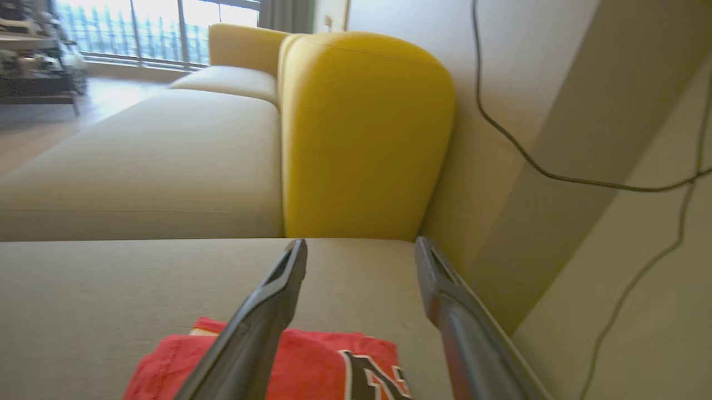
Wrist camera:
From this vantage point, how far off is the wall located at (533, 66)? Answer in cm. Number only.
36.5
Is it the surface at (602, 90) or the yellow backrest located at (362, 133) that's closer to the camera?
surface at (602, 90)
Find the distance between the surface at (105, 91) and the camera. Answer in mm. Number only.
2283
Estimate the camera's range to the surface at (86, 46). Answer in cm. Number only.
279.8
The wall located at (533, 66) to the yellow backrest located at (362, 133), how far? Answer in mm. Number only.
263
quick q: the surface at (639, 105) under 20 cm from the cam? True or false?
False
